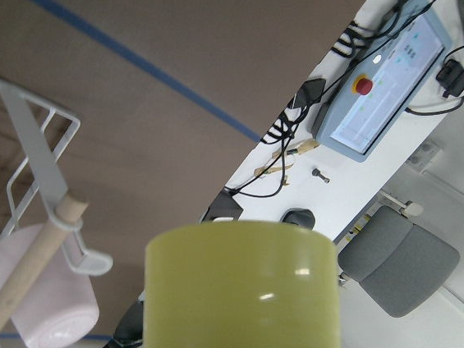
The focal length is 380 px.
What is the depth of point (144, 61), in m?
0.364
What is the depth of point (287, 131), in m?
0.582
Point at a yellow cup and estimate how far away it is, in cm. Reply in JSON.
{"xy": [242, 293], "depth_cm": 11.2}
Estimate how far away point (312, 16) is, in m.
0.435
